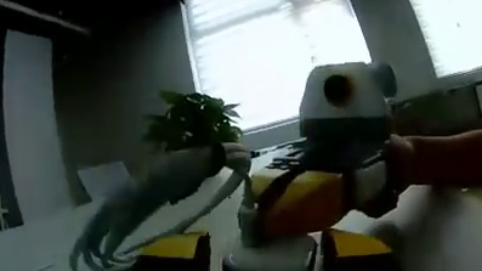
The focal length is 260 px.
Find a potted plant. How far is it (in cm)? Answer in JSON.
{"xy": [193, 122], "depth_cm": 95.2}
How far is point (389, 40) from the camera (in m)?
2.264
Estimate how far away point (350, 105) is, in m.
0.212
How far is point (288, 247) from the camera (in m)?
0.109
